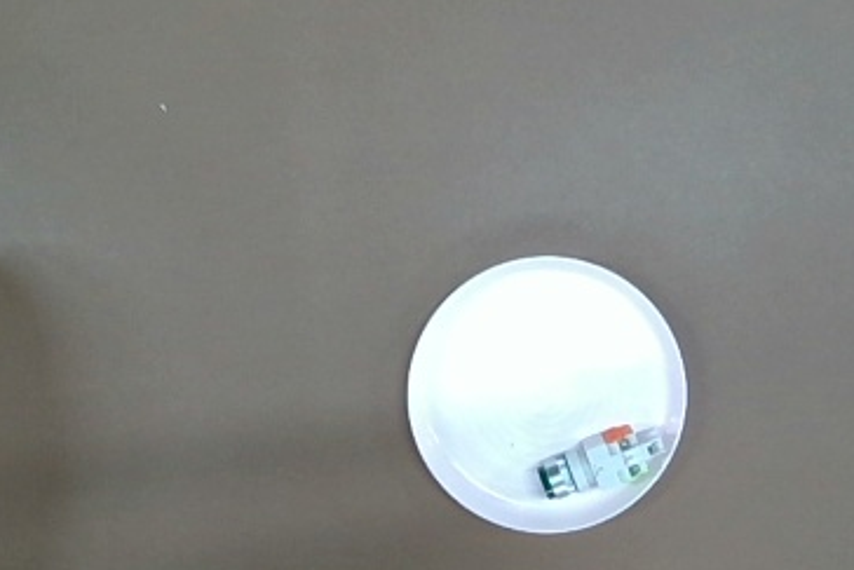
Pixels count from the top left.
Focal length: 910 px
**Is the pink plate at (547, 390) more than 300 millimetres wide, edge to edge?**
No.

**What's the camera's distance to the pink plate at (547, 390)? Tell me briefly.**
Somewhere near 617 millimetres.

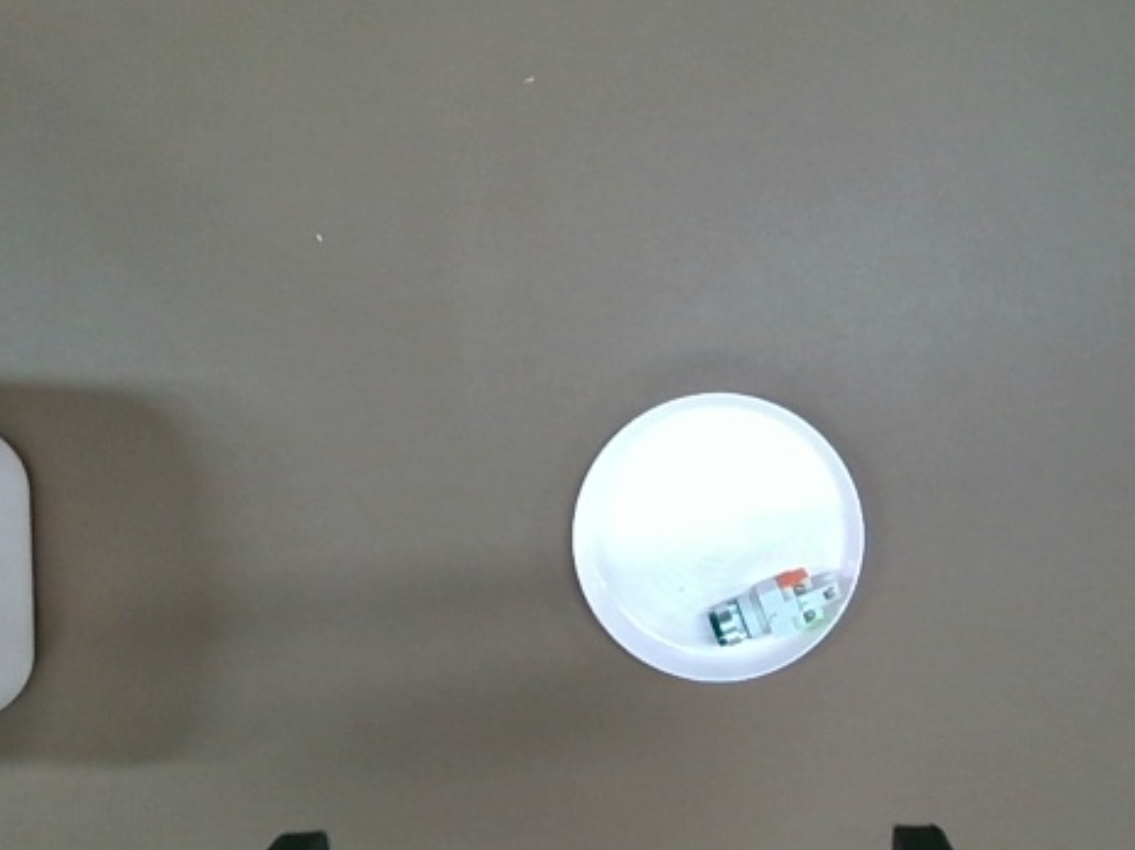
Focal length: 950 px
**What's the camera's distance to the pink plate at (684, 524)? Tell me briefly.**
Somewhere near 619 millimetres.

